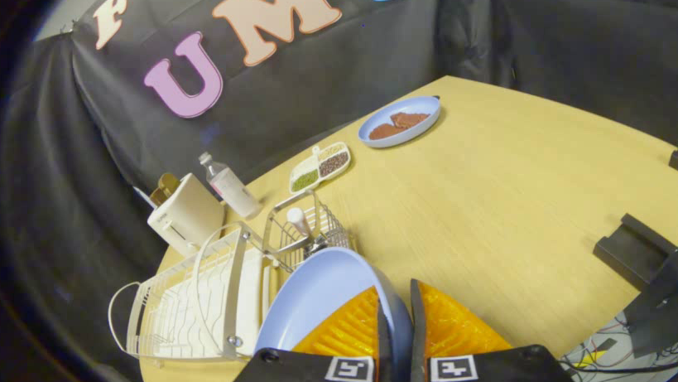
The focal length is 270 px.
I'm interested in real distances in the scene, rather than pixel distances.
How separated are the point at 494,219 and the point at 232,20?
99.1cm

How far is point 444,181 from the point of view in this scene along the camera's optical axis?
373mm

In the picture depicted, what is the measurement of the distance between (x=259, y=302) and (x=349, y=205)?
9.23 inches

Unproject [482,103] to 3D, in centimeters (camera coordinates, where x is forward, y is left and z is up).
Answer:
(48.3, -29.3, 21.2)

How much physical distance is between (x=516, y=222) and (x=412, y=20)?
80.0 centimetres

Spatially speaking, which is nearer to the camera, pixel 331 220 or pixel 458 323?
pixel 458 323

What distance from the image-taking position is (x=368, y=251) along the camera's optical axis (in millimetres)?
355

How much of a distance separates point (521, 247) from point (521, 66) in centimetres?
91.3

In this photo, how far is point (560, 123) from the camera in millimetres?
305

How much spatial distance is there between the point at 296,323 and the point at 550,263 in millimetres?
252

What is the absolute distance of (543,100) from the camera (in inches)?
14.56

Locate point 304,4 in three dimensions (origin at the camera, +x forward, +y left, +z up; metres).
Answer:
(0.674, 0.161, 0.677)

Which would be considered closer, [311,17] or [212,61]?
[311,17]

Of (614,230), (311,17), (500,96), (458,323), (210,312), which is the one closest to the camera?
(458,323)

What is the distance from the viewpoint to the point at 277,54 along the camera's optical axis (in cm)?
77.3

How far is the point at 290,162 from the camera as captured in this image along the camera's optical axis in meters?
0.772

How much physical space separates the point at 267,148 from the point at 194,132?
316 millimetres

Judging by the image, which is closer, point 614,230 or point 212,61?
point 614,230

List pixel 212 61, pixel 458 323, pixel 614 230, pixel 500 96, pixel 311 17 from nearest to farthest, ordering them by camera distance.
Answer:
1. pixel 458 323
2. pixel 614 230
3. pixel 500 96
4. pixel 311 17
5. pixel 212 61

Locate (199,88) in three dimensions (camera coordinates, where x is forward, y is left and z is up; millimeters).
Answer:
(824, 532, 403)

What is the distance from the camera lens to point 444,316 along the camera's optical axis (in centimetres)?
9.8

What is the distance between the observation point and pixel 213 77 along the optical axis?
805mm

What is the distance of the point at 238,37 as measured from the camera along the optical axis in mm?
730
